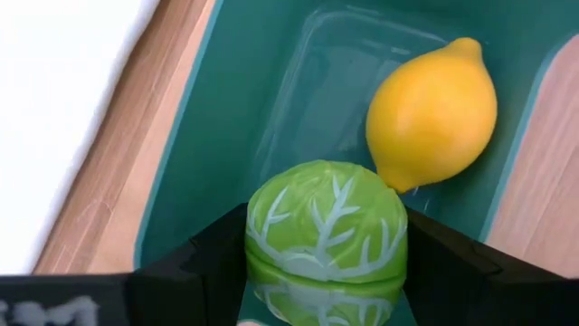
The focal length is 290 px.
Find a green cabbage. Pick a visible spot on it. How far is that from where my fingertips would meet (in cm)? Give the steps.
Where the fingertips would meet: pixel (319, 214), depth ≈ 10.9 cm
Green cabbage: pixel (327, 225), depth ≈ 7.3 cm
Forward = object depth - fingertip depth = 7.3 - 10.9 = -3.6 cm
Right of the fingertips ≈ -0.2 cm
Down from the fingertips ≈ -0.3 cm
Straight-line distance = sqrt(forward^2 + right^2 + down^2) = sqrt((-3.6)^2 + (-0.2)^2 + (-0.3)^2) = 3.6 cm
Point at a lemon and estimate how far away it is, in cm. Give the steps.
Position in the image: (432, 110)
Edge pixels: (410, 60), (455, 175)
Apparent span = sqrt((455 - 410)^2 + (175 - 60)^2) = 123 px
True span ≈ 4.4 cm
Depth = focal length * true span / apparent span = 290 * 4.4 / 123 = 10.4 cm
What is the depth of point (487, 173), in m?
0.106
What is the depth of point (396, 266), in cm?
7.7
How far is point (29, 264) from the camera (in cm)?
15.6
